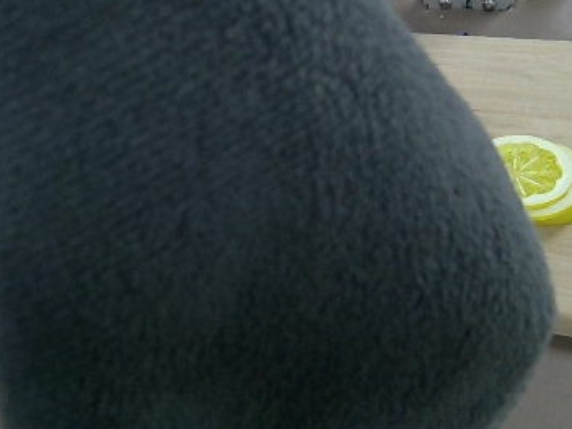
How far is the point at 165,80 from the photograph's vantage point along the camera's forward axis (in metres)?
0.099

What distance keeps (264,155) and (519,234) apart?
0.039m

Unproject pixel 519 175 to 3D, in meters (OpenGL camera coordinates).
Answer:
(0.132, 0.023, -0.446)

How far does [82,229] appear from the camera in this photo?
0.338 ft

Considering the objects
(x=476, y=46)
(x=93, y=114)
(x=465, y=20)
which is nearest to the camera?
(x=93, y=114)

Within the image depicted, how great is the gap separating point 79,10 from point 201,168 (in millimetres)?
27

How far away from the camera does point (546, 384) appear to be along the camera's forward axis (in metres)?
0.394

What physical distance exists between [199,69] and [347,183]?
1.03 inches

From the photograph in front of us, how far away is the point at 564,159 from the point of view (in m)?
0.448

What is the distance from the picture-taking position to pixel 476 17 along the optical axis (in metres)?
0.605

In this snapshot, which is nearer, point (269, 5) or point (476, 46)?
point (269, 5)

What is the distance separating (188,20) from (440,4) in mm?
556

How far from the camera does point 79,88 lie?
97 mm

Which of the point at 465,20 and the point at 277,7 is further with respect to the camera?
the point at 465,20

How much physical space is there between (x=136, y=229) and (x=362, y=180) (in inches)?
1.28

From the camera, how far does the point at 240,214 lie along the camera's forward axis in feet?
0.351

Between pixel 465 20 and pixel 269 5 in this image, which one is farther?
pixel 465 20

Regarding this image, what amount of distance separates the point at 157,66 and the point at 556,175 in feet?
1.255

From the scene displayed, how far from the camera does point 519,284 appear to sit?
11.3 cm

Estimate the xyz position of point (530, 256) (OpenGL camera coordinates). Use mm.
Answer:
(35, -6, -114)

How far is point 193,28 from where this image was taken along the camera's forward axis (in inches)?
3.87

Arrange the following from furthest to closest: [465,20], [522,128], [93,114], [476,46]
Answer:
[465,20] → [476,46] → [522,128] → [93,114]

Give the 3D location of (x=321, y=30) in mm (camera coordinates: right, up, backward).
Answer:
(5, 25, -104)
